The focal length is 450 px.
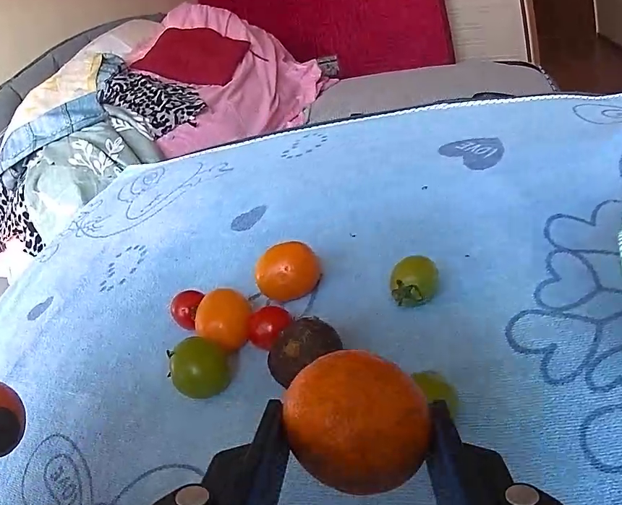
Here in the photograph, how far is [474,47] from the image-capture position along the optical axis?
2.857 metres

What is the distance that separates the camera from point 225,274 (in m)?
0.341

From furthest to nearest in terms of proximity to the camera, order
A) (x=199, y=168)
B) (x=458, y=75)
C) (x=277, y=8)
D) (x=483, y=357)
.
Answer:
(x=277, y=8)
(x=458, y=75)
(x=199, y=168)
(x=483, y=357)

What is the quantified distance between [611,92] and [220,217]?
3.108 m

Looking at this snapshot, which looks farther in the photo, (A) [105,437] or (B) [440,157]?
(B) [440,157]

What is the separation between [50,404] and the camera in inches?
10.63

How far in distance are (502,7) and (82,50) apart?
2715 millimetres

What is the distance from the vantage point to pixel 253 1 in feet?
9.535

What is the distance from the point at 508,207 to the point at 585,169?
0.085 metres

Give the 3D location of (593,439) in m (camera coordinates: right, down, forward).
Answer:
(0.119, 0.077, 0.148)

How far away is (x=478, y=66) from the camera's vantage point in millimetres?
1945

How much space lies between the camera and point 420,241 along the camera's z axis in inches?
11.82

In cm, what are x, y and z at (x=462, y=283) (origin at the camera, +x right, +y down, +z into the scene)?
(9.0, 1.8, 25.5)

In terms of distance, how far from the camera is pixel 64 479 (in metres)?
0.216

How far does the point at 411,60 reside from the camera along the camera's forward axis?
2.789 meters

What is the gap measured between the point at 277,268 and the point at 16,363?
264 mm

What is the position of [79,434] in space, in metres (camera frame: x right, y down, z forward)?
(-0.153, 0.112, 0.243)

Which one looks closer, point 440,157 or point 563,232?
point 563,232

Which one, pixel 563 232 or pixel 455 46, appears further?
pixel 455 46

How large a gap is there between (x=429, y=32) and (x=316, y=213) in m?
2.820

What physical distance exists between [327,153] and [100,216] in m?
0.304

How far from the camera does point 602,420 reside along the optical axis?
0.503 feet

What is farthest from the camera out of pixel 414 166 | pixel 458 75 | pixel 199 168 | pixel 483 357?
pixel 458 75
